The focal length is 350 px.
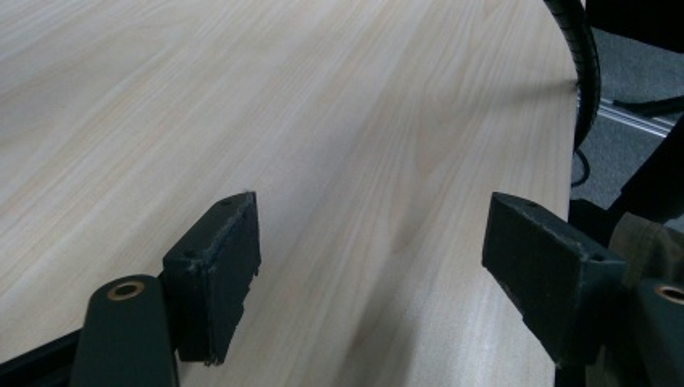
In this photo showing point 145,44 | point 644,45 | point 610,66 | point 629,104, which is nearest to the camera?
point 145,44

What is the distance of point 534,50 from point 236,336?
0.240 m

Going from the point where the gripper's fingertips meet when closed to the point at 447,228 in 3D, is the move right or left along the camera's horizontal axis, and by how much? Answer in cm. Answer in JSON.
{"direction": "right", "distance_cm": 3.7}

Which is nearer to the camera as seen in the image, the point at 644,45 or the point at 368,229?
the point at 368,229

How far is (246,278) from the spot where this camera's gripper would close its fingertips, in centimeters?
4.5

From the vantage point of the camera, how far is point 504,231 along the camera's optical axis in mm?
91

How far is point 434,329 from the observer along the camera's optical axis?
0.131 m

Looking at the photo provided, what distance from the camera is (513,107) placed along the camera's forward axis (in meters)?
0.196

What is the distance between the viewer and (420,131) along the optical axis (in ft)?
0.594

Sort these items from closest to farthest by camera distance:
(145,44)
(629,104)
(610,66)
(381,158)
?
1. (381,158)
2. (145,44)
3. (629,104)
4. (610,66)

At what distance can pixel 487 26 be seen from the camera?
0.236m

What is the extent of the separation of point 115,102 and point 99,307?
15.1 centimetres

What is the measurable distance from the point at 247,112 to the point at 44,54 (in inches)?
4.66

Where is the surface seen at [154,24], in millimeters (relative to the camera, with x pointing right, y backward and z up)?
(-113, -209, 102)

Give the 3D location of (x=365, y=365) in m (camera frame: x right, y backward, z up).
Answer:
(0.008, -0.122, -0.060)

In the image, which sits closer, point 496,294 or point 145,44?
point 496,294

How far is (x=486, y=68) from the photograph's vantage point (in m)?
0.212

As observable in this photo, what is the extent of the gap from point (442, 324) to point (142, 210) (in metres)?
0.129

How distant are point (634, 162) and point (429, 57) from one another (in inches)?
44.64

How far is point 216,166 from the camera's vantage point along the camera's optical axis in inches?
6.29

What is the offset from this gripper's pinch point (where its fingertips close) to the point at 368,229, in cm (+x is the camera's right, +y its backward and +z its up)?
(0.2, -3.6, -0.8)

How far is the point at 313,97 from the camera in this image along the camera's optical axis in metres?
0.188

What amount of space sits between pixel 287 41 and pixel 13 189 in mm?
153

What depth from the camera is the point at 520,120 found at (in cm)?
19.2

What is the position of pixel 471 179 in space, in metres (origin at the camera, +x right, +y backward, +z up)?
(0.062, -0.168, 0.007)

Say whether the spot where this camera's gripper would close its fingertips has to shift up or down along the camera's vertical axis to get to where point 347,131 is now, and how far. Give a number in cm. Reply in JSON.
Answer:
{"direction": "up", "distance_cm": 3.9}

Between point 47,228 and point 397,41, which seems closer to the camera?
point 47,228
